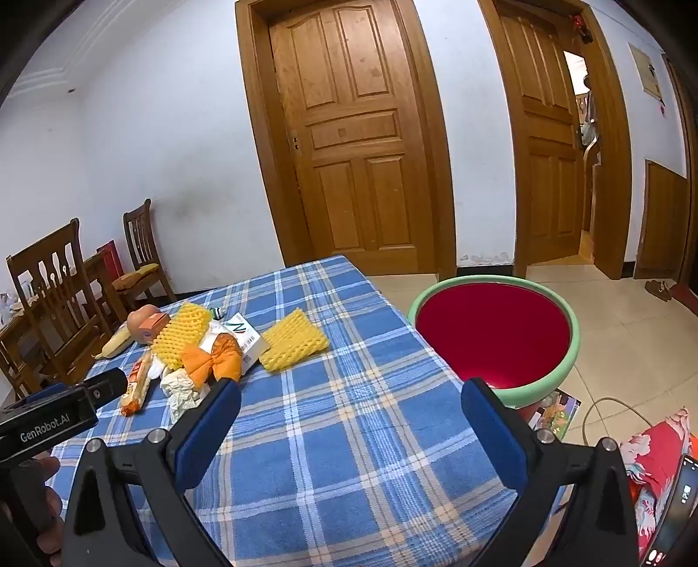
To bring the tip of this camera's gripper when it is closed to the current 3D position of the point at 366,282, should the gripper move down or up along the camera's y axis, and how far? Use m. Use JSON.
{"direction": "up", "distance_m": 0.070}

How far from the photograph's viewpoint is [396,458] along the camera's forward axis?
0.17 meters

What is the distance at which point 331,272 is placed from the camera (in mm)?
491

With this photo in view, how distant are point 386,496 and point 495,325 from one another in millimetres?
378

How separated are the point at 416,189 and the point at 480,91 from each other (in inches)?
27.24

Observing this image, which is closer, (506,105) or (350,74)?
(506,105)

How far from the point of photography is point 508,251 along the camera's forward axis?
4.179ft

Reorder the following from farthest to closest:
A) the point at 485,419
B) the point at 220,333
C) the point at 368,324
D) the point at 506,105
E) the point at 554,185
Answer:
the point at 554,185 → the point at 506,105 → the point at 368,324 → the point at 220,333 → the point at 485,419

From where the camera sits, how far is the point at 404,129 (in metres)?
1.23

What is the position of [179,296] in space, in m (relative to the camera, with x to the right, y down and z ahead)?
(-1.359, -0.056, 1.830)

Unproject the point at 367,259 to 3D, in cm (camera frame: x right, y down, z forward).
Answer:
(11.6, -27.9, 168.5)

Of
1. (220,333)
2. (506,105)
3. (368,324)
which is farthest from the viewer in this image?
(506,105)

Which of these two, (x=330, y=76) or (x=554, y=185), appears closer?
(x=330, y=76)

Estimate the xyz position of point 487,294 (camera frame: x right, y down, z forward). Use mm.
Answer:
(232, -15, 409)

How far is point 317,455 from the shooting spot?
7.13 inches

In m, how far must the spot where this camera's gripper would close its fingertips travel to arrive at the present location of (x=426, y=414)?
0.11

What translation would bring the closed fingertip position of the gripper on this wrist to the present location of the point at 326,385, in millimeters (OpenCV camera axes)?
(-23, 42, 117)

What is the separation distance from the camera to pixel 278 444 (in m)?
0.19

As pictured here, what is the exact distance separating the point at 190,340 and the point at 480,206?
136.2 cm

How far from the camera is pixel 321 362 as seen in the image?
0.908ft

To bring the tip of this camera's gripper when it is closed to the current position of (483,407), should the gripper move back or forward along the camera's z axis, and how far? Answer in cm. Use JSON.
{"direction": "back", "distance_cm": 4.4}

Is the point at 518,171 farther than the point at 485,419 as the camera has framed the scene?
Yes

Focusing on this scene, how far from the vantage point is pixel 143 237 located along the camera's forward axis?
1.47 metres

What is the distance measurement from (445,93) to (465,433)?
4.499ft

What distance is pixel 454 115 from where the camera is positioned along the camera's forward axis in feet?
3.19

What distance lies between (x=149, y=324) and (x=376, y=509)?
1.270 feet

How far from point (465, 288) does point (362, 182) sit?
1.25 m
